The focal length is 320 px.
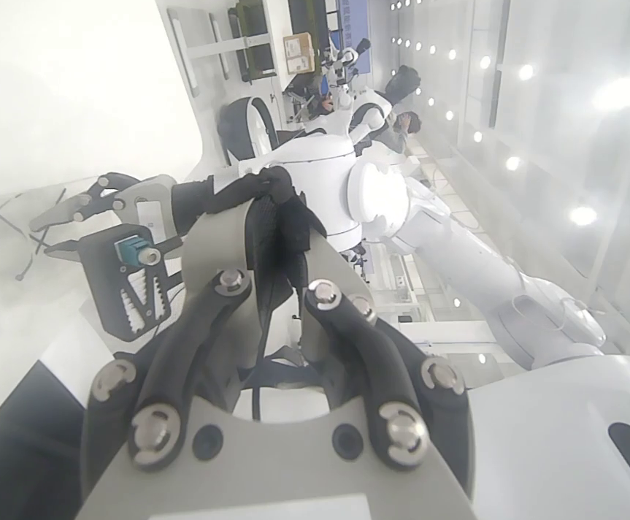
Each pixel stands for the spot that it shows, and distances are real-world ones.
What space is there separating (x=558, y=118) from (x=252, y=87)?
3.737m

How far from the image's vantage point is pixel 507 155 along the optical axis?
4949 mm

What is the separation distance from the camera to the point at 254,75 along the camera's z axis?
2.563 meters

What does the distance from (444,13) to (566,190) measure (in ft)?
12.237

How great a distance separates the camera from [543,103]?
4149 millimetres

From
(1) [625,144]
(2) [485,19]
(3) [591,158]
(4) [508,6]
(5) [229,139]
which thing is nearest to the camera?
(5) [229,139]

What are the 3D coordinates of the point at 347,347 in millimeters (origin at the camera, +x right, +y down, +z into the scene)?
(8, 21, 86)

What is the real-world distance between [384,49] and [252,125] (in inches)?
201.71

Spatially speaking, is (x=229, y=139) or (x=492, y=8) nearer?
(x=229, y=139)

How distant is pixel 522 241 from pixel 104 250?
5.729 meters

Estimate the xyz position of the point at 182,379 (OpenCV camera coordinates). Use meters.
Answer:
(-0.029, 0.025, 0.073)

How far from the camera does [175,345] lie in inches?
3.10

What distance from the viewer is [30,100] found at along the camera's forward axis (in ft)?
0.871

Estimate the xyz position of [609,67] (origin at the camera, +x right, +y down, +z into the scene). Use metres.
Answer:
(3.010, -2.004, 3.357)

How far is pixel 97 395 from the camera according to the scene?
0.073 metres

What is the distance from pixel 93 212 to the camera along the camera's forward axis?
0.255m

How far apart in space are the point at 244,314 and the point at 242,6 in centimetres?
327.2

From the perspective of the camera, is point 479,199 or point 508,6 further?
point 479,199

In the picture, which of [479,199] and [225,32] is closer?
[225,32]

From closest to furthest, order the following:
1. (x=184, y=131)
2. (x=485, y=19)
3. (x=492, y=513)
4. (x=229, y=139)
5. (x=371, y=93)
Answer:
(x=492, y=513) → (x=184, y=131) → (x=371, y=93) → (x=229, y=139) → (x=485, y=19)

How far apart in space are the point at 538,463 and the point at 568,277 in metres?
5.055

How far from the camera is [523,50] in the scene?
4.217 m

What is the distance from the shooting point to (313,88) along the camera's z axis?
3.345 meters
